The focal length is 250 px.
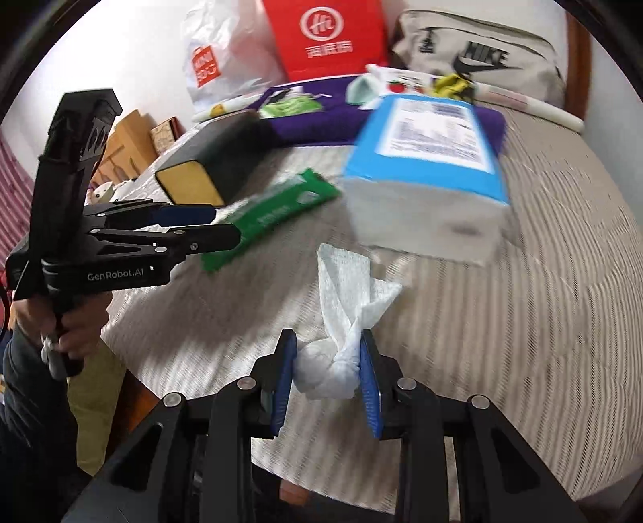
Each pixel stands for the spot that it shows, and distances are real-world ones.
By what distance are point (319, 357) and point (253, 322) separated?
6.0 cm

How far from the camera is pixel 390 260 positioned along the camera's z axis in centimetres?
15.6

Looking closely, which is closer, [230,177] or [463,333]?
[463,333]

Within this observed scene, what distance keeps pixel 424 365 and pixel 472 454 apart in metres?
0.072

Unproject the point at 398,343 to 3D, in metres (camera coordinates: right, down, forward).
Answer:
(0.039, 0.038, 0.128)

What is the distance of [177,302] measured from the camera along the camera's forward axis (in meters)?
0.176

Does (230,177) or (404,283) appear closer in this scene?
(404,283)

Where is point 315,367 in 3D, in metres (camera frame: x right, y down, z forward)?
(-0.005, 0.044, 0.110)

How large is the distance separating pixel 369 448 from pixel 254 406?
70mm

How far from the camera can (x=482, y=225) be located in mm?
111

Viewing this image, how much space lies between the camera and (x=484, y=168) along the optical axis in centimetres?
10.5

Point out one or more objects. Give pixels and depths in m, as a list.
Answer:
- crumpled white tissue (342, 318): 0.124 m

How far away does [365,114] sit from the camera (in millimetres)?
220

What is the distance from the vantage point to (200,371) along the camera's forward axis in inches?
5.48

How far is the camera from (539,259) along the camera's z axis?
131 millimetres

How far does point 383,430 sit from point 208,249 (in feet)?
0.481

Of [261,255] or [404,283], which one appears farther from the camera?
[261,255]

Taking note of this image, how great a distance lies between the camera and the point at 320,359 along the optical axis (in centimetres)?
11.2
